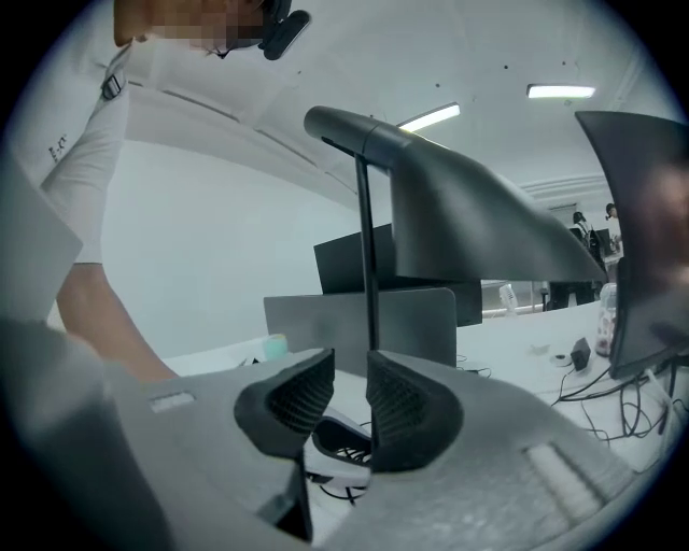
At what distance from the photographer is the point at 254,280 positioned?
1382mm

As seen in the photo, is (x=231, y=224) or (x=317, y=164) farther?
(x=317, y=164)

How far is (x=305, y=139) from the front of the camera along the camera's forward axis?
2.231 m

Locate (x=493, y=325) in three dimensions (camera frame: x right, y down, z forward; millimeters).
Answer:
(702, 259, 600)

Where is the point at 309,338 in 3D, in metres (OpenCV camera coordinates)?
(-0.139, 0.251, 0.576)

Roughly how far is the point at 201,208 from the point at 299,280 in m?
1.217

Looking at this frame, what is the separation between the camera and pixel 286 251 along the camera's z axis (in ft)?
5.756

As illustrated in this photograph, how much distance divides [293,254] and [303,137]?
2050 mm

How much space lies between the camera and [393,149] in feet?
0.383

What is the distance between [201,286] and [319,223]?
1.727 m

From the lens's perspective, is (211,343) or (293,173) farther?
(293,173)

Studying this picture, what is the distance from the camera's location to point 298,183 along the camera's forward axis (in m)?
2.206

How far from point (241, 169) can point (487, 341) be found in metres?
2.453

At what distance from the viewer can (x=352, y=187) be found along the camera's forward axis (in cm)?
362.7

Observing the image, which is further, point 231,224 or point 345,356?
point 231,224

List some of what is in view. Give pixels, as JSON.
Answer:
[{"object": "lamp", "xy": [463, 232]}]

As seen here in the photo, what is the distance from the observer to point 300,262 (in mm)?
1879

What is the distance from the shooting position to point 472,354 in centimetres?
43.0
